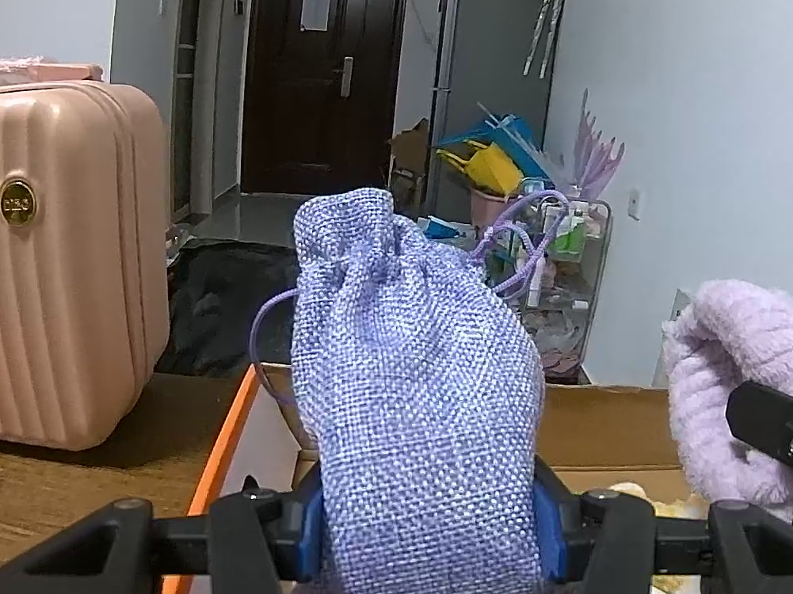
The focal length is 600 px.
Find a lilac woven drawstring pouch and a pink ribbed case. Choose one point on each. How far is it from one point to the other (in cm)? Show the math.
Lilac woven drawstring pouch: at (417, 378), depth ≈ 13.5 cm
Pink ribbed case: at (34, 332), depth ≈ 28.8 cm
Gap across the image ≈ 22.8 cm
Depth gap = 28.8 - 13.5 = 15.3 cm
Straight-line distance = √(gap across the image² + depth gap²) = √(22.8² + 15.3²) = 27.5 cm
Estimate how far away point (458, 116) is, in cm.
268.2
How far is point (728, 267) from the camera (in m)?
1.175
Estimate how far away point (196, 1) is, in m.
3.150
